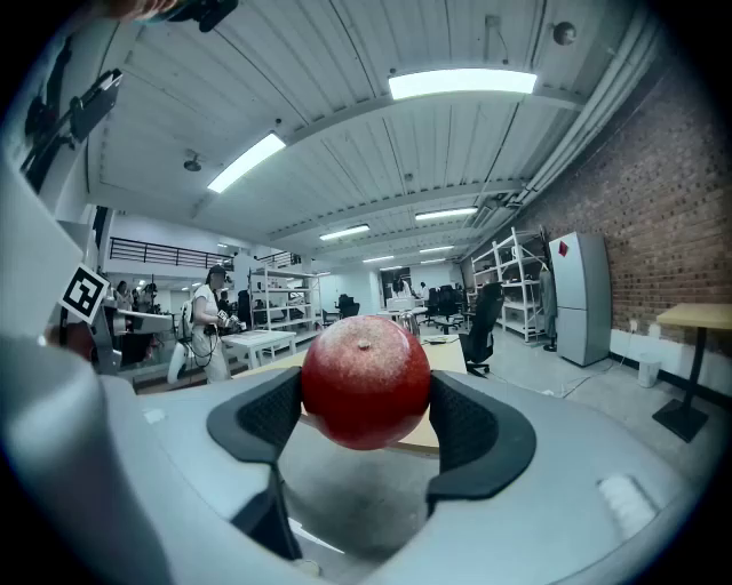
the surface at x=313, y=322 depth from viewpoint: 494 centimeters
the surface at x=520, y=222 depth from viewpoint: 276 centimeters
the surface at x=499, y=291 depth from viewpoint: 143 centimeters
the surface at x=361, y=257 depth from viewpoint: 562 centimeters
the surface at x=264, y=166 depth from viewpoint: 175 centimeters
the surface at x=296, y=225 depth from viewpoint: 359 centimeters
